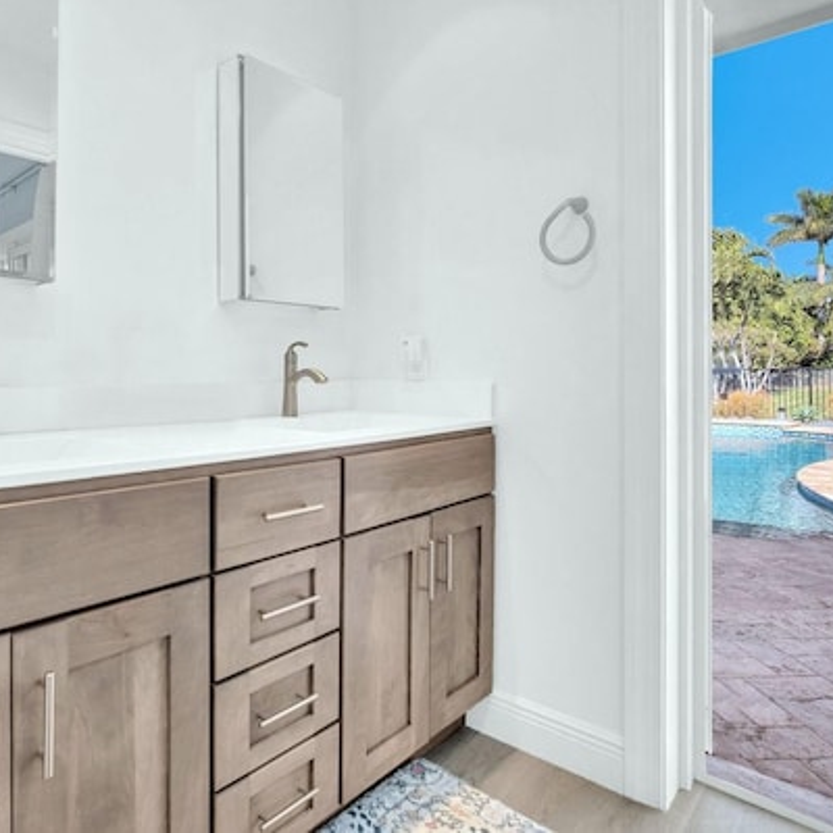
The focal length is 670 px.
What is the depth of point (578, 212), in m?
1.758
